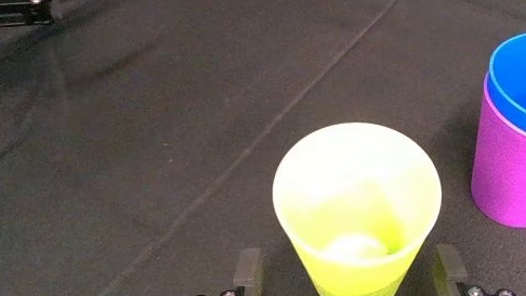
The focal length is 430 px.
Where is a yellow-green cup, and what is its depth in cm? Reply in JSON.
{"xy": [357, 187], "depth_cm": 20.3}
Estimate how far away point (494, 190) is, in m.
0.220
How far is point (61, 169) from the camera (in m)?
0.283
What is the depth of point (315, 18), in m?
0.383
